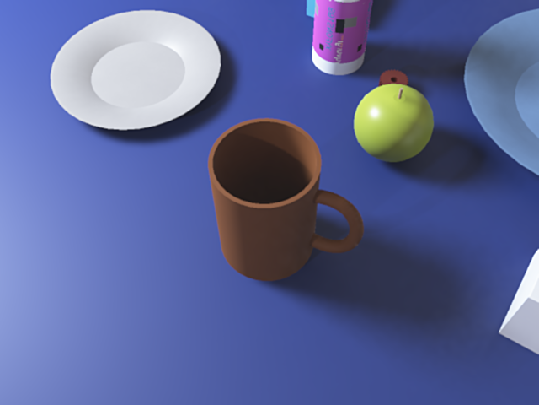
distance camera the surface at (314, 168)
Answer in a sentence.
Answer:
From the viewpoint of this photo, the surface at (314, 168) is 407 millimeters away.
Verify: the plate near (135, 69) has smaller depth from the camera than the mug near (269, 177).
Answer:
nope
The surface at (535, 161) and the surface at (491, 41): which is further from the camera? Answer in a sentence.
Answer:
In terms of distance to the camera, between the surface at (535, 161) and the surface at (491, 41) the larger belongs to the surface at (491, 41).
Guess how far the surface at (520, 153) is from the lens. Answer in a sentence.
Answer:
In this image, the depth of the surface at (520, 153) is roughly 498 millimeters.
Let me know whether the surface at (29, 88) is farther from the camera than 1000 millimeters.
Answer:
nope
The surface at (386, 1) — depth? Answer in a sentence.
Answer:
As far as I can tell, the surface at (386, 1) is 640 millimeters from the camera.
Is the surface at (376, 9) less than 500 millimeters away from where the picture was taken?
Answer:
nope
Give an estimate of the distance between the plate near (135, 69) and the surface at (520, 153). Answer in a sentence.
Answer:
Taking depth into account, the plate near (135, 69) and the surface at (520, 153) are 365 millimeters apart.
